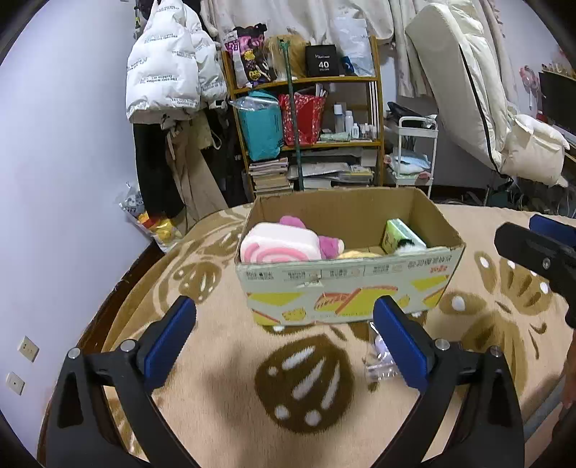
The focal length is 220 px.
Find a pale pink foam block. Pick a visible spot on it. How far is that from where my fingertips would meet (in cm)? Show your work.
Where the fingertips would meet: pixel (284, 293), depth: about 13.1 cm
Pale pink foam block: pixel (270, 242), depth: about 20.8 cm
Forward = object depth - fingertip depth = 20.8 - 13.1 = 7.7 cm
Right of the fingertips: about -1.3 cm
Down from the fingertips: about -2.8 cm
Straight-line distance = sqrt(forward^2 + right^2 + down^2) = sqrt(7.7^2 + (-1.3)^2 + (-2.8)^2) = 8.3 cm
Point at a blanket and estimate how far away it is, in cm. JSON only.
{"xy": [226, 400], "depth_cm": 19.1}
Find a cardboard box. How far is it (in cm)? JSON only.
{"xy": [328, 291], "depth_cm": 21.6}
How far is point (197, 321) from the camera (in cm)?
28.5
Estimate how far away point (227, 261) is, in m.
0.394
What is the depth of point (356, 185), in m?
1.095
